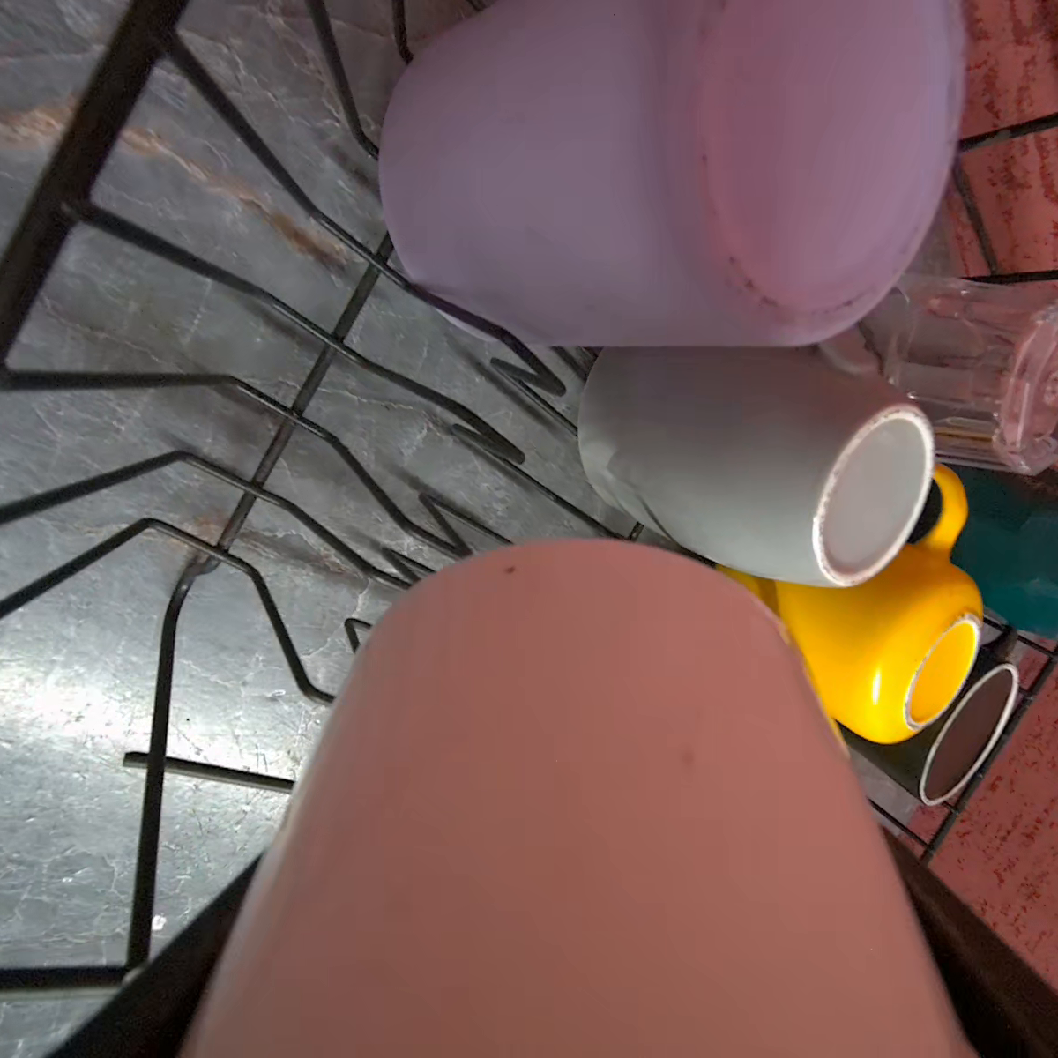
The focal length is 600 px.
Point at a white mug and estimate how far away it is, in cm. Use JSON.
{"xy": [761, 453], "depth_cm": 16.8}
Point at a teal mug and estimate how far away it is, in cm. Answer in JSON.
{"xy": [1054, 553], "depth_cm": 27.6}
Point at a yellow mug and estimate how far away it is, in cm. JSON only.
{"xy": [884, 637], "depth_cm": 23.5}
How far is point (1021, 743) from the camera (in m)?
0.665
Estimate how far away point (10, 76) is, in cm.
15.1
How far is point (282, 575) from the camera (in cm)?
22.5
